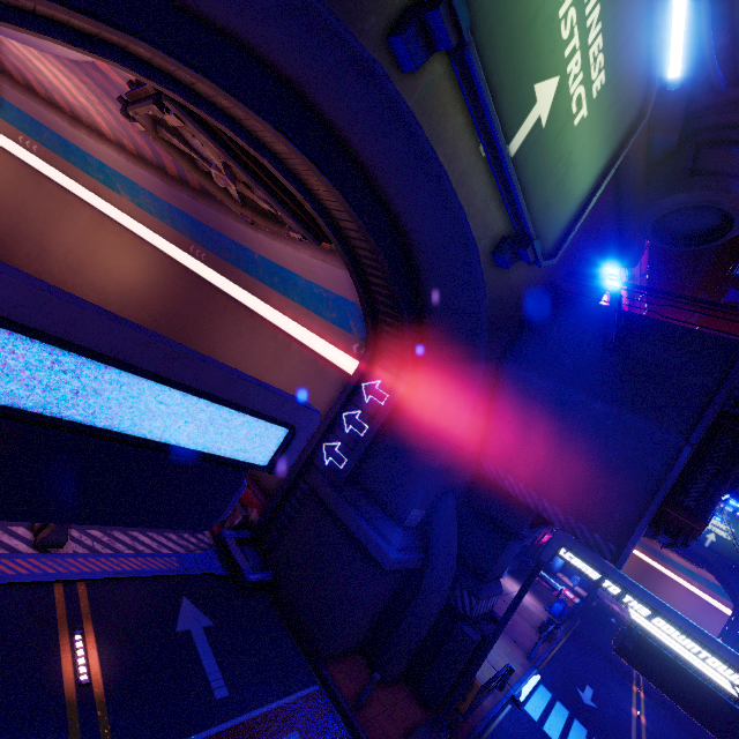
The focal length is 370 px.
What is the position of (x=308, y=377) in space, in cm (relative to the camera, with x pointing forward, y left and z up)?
(1730, 284, -35)

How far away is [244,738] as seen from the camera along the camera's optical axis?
8102 millimetres

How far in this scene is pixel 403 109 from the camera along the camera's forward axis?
19.6 ft

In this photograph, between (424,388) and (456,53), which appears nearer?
(456,53)

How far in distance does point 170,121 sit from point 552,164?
9.39 meters

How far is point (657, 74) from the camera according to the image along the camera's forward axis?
918cm

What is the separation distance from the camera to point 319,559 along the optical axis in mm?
12438

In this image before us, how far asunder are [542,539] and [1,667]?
43.8m

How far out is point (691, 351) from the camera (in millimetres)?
9086

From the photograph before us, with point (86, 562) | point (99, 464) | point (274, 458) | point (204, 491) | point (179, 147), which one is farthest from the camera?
point (179, 147)

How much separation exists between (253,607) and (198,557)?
2.46m

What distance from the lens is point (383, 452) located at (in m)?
13.1

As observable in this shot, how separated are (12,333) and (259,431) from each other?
6.97 feet

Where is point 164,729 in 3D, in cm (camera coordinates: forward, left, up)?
(739, 410, -720)

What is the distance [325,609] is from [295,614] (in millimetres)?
1270

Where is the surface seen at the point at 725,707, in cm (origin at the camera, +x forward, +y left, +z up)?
(770, -742, -704)

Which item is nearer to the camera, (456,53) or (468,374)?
(456,53)

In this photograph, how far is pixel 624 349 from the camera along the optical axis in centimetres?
991

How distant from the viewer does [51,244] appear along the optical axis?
2447 cm

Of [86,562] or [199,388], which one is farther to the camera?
[86,562]

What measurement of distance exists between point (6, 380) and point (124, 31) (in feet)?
19.3

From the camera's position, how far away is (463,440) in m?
12.3

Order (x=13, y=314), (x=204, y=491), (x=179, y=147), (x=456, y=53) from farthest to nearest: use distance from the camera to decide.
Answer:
(x=179, y=147) → (x=456, y=53) → (x=204, y=491) → (x=13, y=314)
